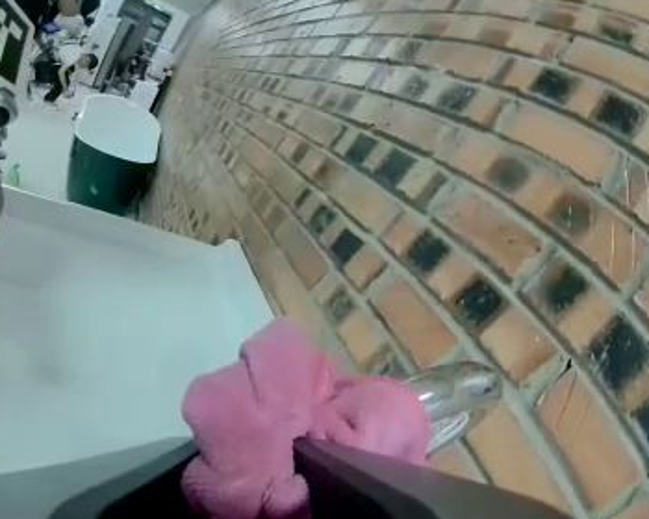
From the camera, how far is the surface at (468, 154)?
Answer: approx. 0.308 m
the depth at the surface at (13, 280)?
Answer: approx. 0.237 m
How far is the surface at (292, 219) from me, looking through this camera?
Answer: approx. 0.494 m
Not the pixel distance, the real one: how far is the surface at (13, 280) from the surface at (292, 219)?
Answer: approx. 0.451 m
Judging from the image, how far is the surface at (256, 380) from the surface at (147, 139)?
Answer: approx. 2.340 m
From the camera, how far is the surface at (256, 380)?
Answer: approx. 0.097 m
